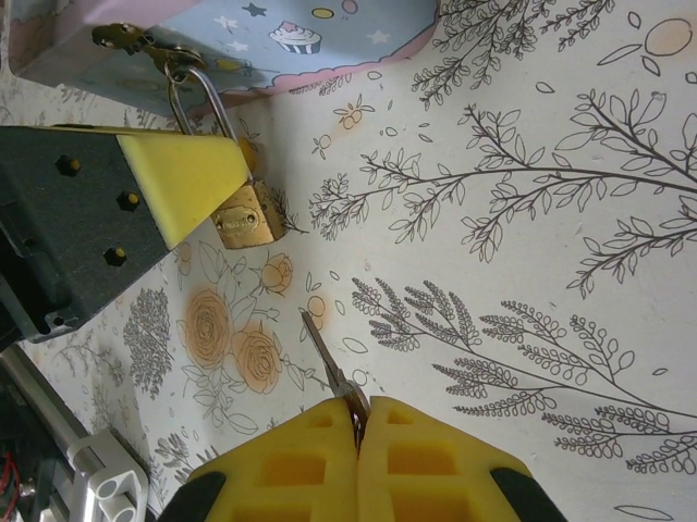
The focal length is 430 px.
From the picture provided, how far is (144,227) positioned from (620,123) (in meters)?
0.133

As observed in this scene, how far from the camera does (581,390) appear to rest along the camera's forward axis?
10.7cm

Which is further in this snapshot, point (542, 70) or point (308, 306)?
point (308, 306)

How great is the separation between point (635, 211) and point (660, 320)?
2.6 cm

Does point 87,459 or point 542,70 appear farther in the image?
point 87,459

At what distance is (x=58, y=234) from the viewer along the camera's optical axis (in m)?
0.119

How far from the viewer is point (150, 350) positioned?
9.58 inches

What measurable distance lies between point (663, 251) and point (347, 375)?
4.03 inches

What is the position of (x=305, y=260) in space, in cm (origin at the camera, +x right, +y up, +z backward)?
(-1.8, 0.0, -17.0)

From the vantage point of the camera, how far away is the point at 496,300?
0.122 m

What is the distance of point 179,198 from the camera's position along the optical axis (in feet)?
0.425

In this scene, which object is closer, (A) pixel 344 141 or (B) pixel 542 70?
(B) pixel 542 70

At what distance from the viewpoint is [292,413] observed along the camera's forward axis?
17.0 centimetres

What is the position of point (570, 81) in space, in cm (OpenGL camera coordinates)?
(5.8, 4.8, -11.3)

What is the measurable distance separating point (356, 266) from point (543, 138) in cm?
7.3

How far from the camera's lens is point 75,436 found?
0.998 feet

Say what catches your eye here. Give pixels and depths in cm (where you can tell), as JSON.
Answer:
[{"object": "key", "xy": [327, 357]}, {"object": "brass padlock", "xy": [248, 213], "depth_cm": 17.0}]

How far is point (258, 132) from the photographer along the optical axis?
0.630 feet
